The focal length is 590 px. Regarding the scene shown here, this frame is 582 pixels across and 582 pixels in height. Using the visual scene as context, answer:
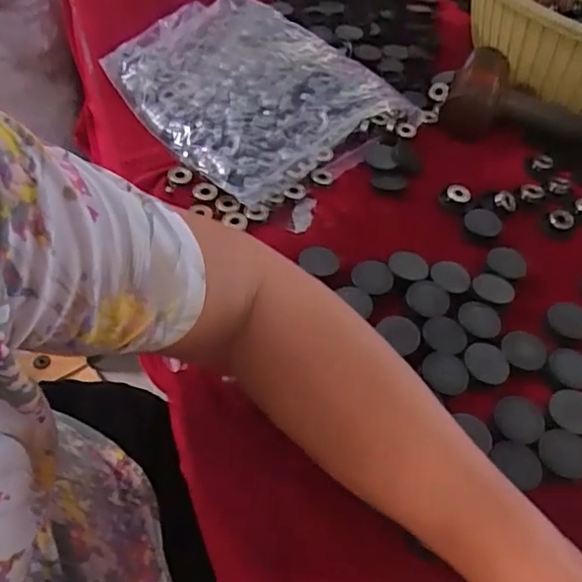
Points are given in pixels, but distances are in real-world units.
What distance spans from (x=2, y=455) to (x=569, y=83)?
578 mm

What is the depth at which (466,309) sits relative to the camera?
0.45m

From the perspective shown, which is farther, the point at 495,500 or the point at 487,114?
the point at 487,114

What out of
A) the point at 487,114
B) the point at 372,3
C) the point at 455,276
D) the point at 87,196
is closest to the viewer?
the point at 87,196

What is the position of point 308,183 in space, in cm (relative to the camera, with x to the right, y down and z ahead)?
(1.6, -9.9, 54.0)

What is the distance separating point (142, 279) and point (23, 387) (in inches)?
2.94

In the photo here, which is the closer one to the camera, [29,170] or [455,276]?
[29,170]

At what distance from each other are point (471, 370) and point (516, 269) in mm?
104

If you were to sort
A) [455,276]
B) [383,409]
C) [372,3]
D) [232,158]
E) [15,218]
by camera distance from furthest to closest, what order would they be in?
1. [372,3]
2. [232,158]
3. [455,276]
4. [383,409]
5. [15,218]

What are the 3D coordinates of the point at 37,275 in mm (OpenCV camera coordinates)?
(-100, -6, 234)

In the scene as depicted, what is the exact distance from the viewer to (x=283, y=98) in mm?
570

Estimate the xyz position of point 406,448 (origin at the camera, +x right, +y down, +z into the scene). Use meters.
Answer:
(0.054, 0.073, 0.275)

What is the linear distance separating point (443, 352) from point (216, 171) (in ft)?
0.81

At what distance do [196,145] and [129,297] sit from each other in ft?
1.00

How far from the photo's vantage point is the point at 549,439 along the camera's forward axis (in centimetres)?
38.9

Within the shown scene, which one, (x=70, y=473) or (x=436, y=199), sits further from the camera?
(x=436, y=199)

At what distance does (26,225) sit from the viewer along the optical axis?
228 millimetres

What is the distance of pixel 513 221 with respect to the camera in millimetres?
533

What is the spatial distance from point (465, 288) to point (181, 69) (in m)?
0.38

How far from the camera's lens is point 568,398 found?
0.41 meters

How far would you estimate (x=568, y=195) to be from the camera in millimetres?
560

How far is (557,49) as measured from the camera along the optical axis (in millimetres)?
553

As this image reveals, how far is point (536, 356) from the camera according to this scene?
0.43 metres
